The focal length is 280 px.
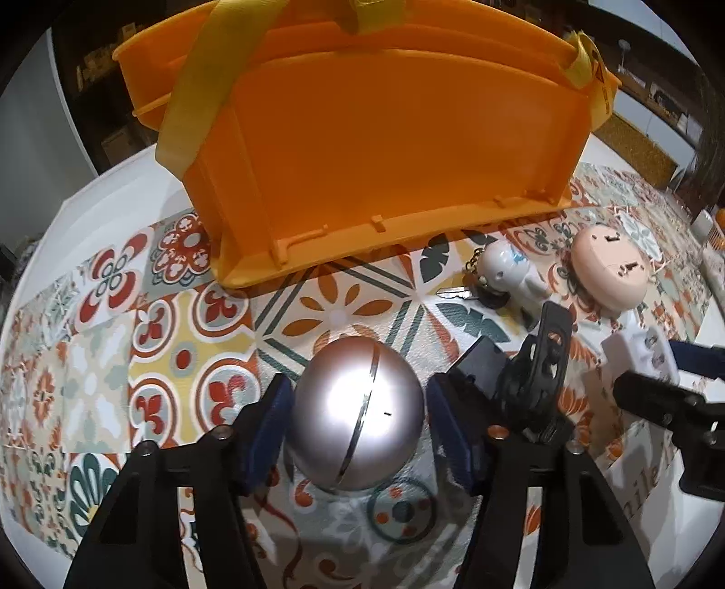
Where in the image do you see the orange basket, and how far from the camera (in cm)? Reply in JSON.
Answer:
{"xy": [385, 181], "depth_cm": 13.5}

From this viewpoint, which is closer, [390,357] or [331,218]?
[390,357]

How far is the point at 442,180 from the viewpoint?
0.475ft

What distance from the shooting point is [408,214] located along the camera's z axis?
16.2 cm

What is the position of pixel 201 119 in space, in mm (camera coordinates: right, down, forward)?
(-53, -64, 67)

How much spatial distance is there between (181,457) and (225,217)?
107 millimetres

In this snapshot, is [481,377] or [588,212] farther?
[588,212]

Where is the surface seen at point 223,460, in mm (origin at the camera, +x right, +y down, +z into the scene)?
(-39, 43, 64)

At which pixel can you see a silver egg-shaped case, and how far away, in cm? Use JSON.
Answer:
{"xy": [357, 416], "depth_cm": 9.0}

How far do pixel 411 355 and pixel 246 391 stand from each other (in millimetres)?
83

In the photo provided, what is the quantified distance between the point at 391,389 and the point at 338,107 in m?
0.110

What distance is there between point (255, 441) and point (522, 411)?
0.089 metres

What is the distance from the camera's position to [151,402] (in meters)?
0.118

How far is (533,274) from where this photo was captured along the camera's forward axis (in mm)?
126

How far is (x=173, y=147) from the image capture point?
2.98 inches

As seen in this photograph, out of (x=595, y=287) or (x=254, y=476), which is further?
(x=595, y=287)

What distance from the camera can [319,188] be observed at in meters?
0.126

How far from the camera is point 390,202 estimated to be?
5.89 inches

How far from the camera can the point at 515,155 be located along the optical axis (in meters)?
0.138
